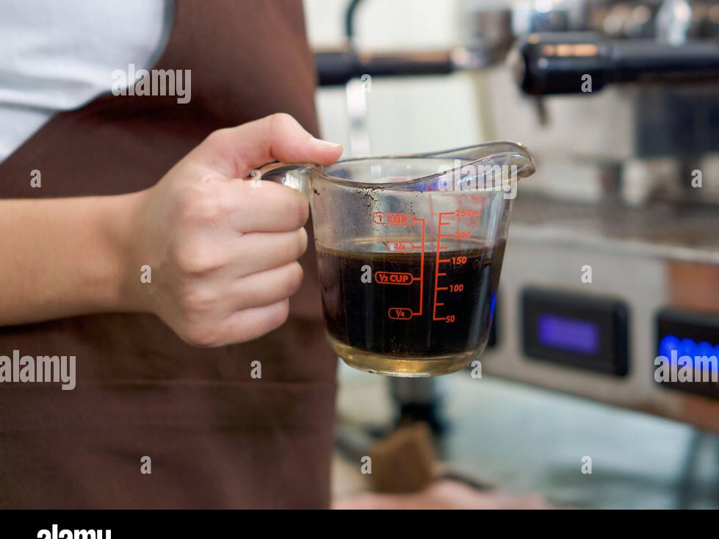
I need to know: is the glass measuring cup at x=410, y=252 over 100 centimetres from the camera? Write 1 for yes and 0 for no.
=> 0
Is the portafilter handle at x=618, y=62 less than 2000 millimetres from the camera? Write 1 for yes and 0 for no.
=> 1
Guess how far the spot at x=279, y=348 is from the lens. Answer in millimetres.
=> About 835 millimetres.
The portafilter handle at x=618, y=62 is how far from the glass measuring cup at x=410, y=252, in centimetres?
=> Approximately 24.6 centimetres.
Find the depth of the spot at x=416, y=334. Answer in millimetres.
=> Approximately 653 millimetres.
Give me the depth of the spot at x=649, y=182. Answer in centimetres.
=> 129.4 centimetres from the camera.
